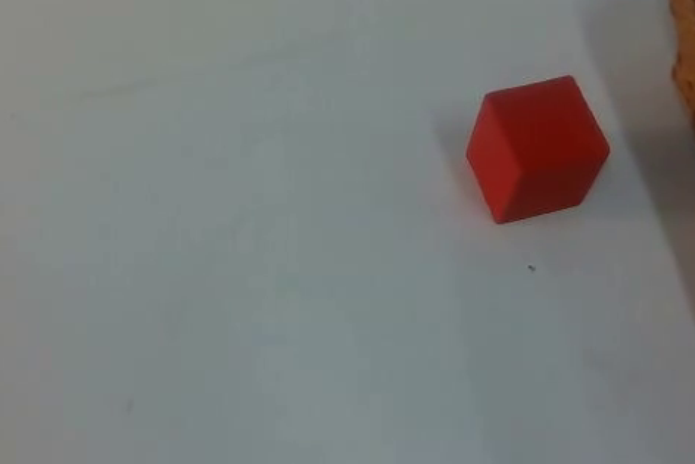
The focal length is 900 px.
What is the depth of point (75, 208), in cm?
46.6
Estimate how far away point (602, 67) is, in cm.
52.2
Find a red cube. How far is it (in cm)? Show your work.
Position in the image: (539, 149)
Opposite edges: (470, 164), (600, 134)
Size in pixels = √((600 − 470)² + (164 − 134)²) = 133 px
Actual size ≈ 6.8 cm
Distance = focal length × actual size ÷ size in pixels = 900 × 6.8 ÷ 133 = 46.0 cm
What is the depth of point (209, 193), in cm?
47.4
